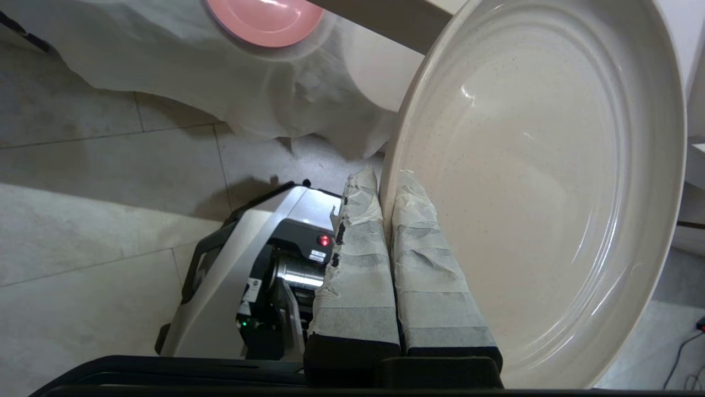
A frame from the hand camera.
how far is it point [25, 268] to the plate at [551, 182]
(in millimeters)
1164mm
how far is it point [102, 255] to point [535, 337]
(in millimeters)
1083mm
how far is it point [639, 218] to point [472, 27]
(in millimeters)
140mm
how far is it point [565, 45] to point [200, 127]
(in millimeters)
999mm
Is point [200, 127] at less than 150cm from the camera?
yes
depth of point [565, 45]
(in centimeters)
16.4cm
